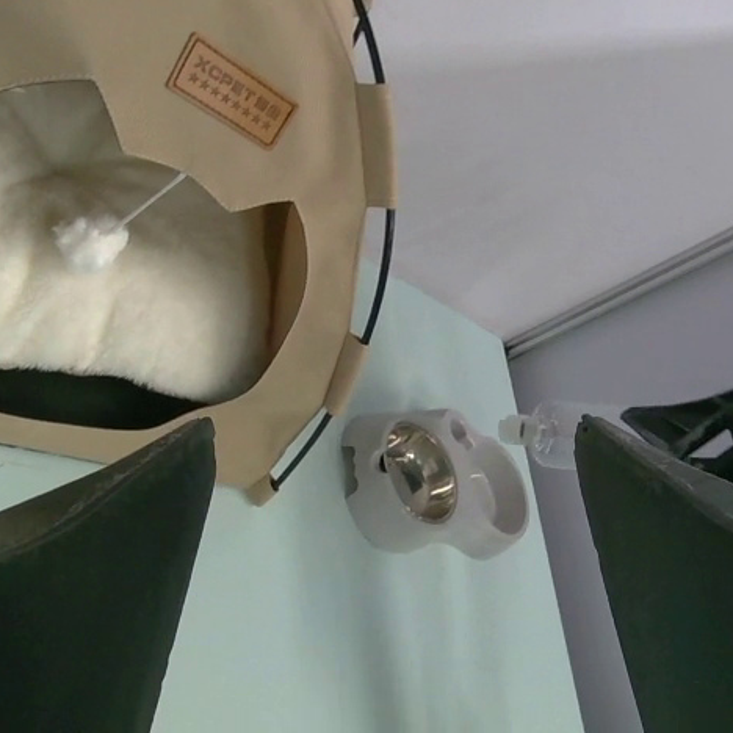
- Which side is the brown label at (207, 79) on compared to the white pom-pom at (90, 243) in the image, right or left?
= right
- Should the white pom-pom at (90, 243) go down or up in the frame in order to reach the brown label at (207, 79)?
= up
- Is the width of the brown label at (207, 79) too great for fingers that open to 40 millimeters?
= no
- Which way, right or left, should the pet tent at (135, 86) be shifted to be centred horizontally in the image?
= right
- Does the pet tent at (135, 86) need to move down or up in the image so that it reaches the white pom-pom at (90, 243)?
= down
